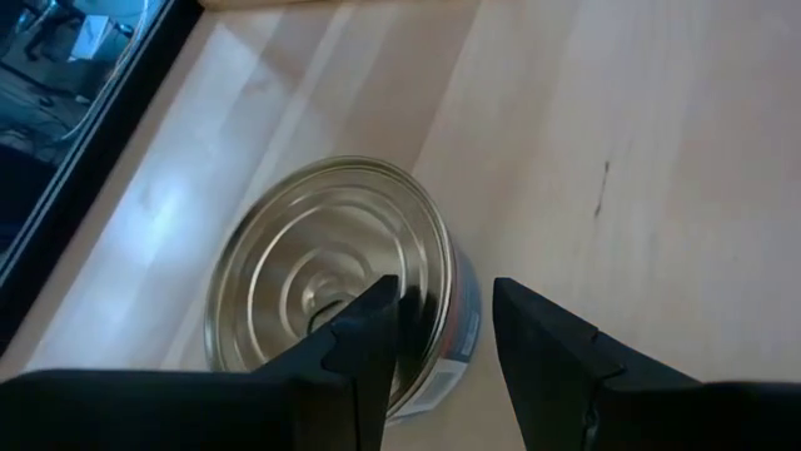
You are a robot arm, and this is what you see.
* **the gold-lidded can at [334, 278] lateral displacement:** 3.1 cm to the left
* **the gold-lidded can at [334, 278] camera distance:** 12.1 cm
